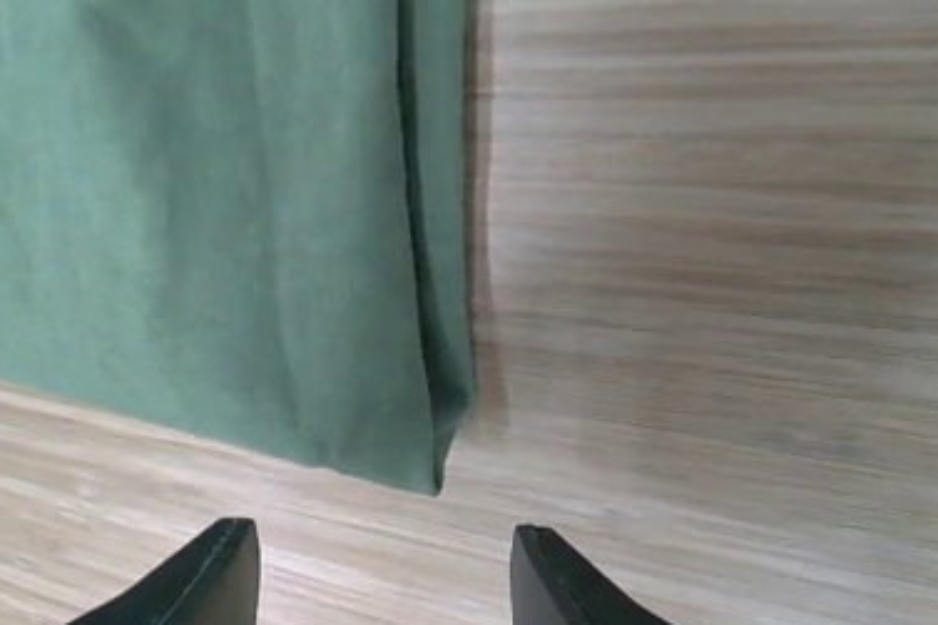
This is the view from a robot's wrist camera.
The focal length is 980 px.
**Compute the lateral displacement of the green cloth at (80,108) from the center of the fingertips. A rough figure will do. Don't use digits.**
left by six centimetres

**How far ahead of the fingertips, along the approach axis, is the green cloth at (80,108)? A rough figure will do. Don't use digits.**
eight centimetres

